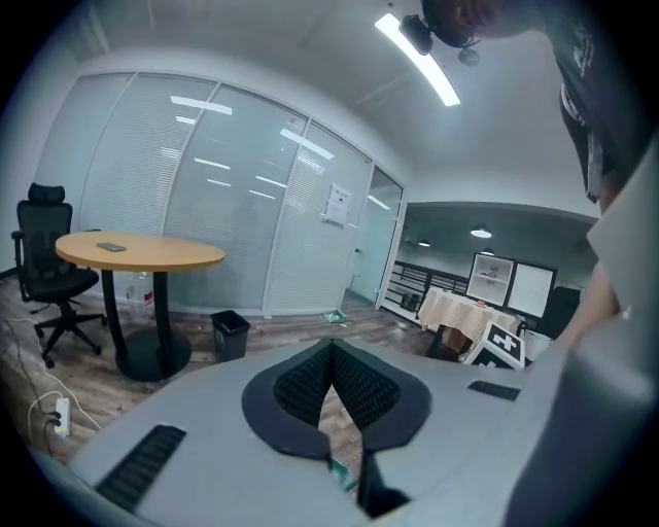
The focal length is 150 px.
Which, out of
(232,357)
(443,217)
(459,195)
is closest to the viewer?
(232,357)

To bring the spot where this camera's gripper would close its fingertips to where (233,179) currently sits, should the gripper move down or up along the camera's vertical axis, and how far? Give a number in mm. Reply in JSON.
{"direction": "up", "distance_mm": 826}

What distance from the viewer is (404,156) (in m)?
2.438

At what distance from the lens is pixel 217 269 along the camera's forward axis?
4.278 ft

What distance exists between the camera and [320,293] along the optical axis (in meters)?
2.039

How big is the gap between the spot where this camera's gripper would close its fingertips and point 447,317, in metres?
1.464

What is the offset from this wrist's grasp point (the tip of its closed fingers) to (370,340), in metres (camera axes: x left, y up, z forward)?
(-0.450, -0.845, 1.558)

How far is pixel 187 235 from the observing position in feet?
3.582

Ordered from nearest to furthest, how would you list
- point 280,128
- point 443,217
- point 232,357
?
point 232,357
point 280,128
point 443,217

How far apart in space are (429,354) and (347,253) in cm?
164.5

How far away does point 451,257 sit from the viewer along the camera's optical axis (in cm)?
348.9

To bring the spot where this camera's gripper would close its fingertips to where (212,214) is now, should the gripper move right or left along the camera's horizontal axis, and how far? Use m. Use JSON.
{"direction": "left", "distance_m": 1.074}

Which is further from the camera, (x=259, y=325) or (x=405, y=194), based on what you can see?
(x=405, y=194)

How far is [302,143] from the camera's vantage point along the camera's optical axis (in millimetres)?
1463

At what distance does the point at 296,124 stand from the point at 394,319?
3134 millimetres

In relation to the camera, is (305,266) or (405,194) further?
(405,194)

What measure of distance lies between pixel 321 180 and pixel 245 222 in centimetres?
97.8

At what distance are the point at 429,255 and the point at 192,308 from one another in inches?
200.54

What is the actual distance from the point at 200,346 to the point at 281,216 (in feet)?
4.508

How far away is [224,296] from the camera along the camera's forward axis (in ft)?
4.547

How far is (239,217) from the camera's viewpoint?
4.336 ft

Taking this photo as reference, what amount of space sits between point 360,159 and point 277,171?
3.994 ft

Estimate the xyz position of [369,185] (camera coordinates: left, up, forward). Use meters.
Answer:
(-0.565, 1.132, 2.114)

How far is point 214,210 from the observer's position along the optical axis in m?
1.183

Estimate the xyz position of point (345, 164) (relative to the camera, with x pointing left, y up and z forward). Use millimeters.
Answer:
(-193, 1282, 1819)

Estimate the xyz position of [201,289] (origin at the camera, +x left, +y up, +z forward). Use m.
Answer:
(1.249, -0.261, 1.244)

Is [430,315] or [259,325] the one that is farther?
[259,325]
